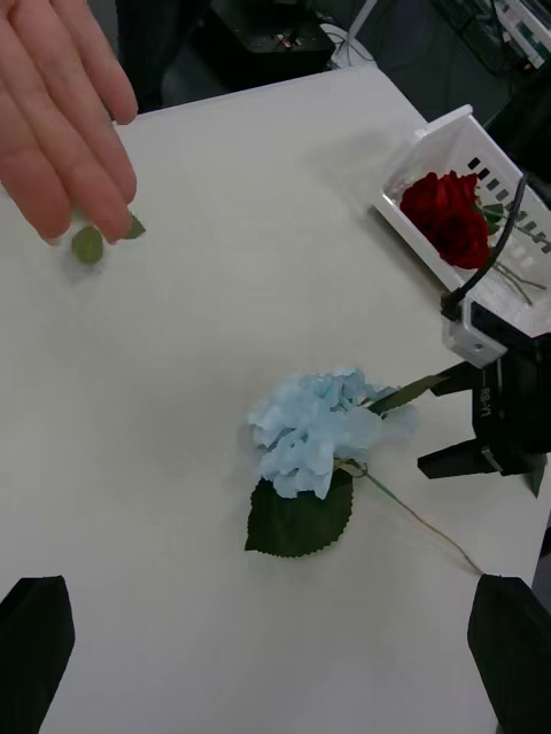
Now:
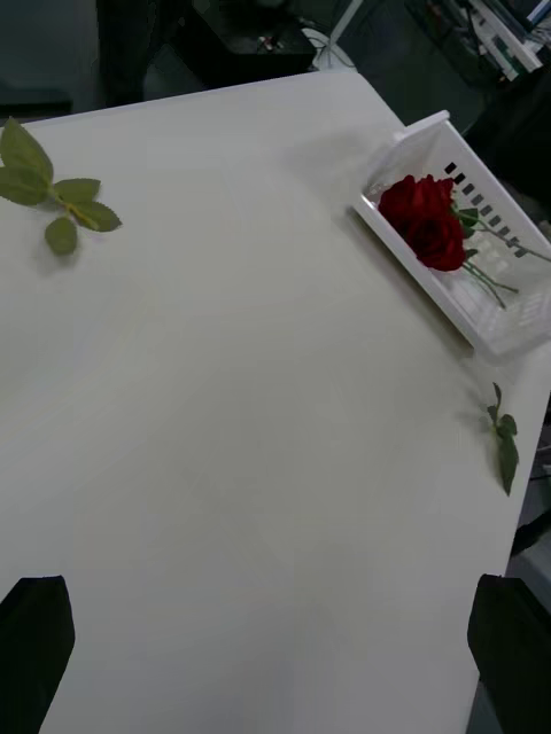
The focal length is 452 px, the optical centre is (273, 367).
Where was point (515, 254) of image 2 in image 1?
[542, 249]
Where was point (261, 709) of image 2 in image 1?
[287, 710]
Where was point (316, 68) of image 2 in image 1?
[335, 64]
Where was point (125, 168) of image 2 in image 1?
[148, 174]
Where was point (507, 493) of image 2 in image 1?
[536, 496]
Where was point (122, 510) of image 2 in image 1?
[150, 513]
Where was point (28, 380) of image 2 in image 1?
[58, 386]
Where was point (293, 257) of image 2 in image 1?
[314, 259]
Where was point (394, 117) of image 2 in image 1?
[415, 113]
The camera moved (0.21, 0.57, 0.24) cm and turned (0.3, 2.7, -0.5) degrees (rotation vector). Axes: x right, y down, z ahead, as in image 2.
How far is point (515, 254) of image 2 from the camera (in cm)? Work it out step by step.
Match in image 1: (542, 249)
Lens distortion: small
With the camera's turn undone = (542, 249) rotated by (-0.3, -2.7, 0.5) degrees = (515, 257)
Shift in y = 257 - 254 = 3 px, too small to triangulate
Estimated depth ~ 81.7 cm
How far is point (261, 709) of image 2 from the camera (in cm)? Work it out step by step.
Match in image 1: (287, 710)
Lens distortion: too large to triangulate
Estimated depth ~ 33.7 cm
